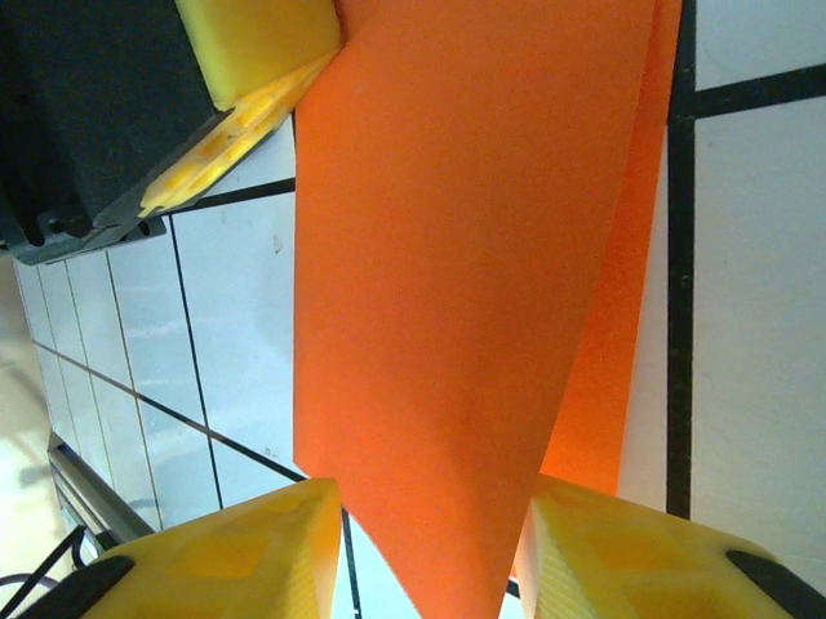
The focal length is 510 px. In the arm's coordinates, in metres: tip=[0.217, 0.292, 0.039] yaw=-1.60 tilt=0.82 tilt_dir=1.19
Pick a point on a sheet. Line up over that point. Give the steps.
Sheet: pixel (452, 283)
Where the gripper would land: (502, 456)
Error right in the image ≈ -0.014 m
Error up in the image ≈ 0.037 m
Image right, in the arm's axes = (cos(yaw), sin(yaw)) = (cos(-1.60), sin(-1.60)) = (-0.029, -1.000)
Image up, in the arm's axes = (-sin(yaw), cos(yaw)) = (1.000, -0.029)
Move = error right × image right + error up × image up = -0.014 × (-0.029, -1.000) + 0.037 × (1.000, -0.029) = (0.037, 0.013) m
New position = tip + move = (0.217, 0.292) + (0.037, 0.013) = (0.254, 0.305) m
Length of the move = √(0.037² + 0.013²) = 0.039 m
Lined up to begin with (within 0.02 m)? 0.039 ≥ 0.02, so no
